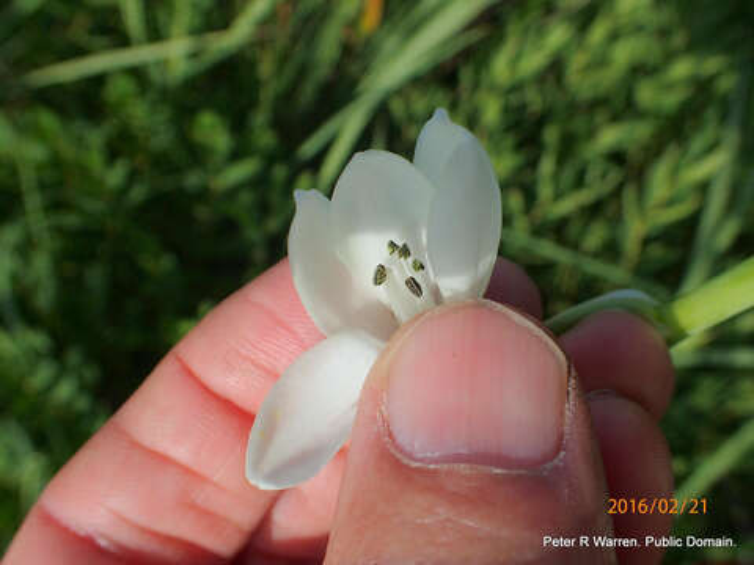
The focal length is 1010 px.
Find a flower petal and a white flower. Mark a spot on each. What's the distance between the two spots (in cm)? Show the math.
Flower petal: pixel (464, 223), depth: about 9.1 cm
White flower: pixel (373, 283), depth: about 10.0 cm
Gap across the image: about 1.0 cm
Depth gap = 10.0 - 9.1 = 0.9 cm
Distance = sqrt(gap across the image^2 + depth gap^2) = sqrt(1.0^2 + 0.9^2) = 1.3 cm
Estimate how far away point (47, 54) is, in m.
0.15
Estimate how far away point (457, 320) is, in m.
0.09
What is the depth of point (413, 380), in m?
0.09
